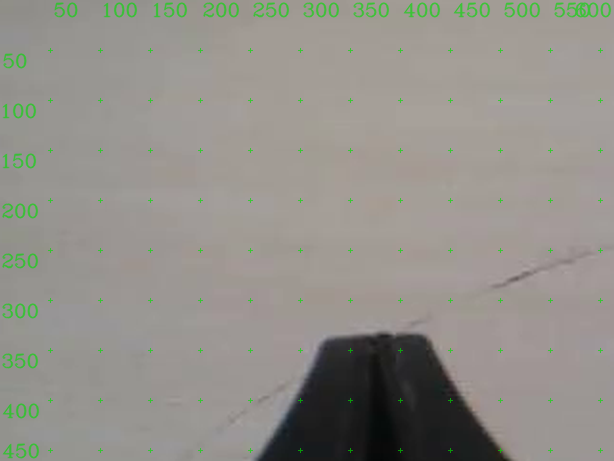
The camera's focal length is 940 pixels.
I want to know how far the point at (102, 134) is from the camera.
47.5 centimetres

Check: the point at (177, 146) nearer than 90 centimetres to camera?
Yes

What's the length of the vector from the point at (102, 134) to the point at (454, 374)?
22.8 centimetres

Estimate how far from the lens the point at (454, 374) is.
34.0 centimetres

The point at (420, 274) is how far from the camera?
38.1 centimetres

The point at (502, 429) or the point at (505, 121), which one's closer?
The point at (502, 429)

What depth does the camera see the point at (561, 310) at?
35.9 centimetres

